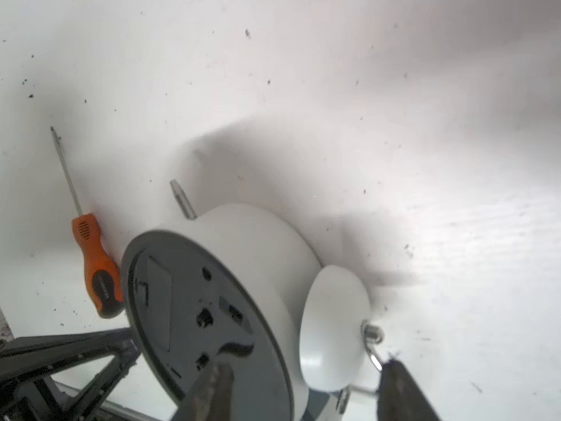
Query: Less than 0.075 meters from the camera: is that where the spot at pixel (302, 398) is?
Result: No
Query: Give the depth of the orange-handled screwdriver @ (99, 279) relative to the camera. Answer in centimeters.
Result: 32.7 centimeters
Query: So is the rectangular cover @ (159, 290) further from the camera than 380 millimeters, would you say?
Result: No
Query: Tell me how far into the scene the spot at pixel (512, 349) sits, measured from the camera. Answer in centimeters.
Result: 16.1 centimeters
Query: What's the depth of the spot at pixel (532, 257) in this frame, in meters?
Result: 0.141 meters
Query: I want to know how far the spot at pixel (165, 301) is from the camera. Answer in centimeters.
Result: 19.9 centimeters
